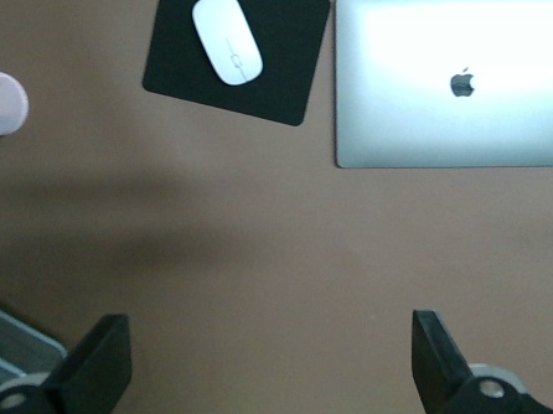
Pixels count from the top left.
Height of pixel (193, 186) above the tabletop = 0 cm
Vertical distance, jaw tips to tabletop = 45 cm
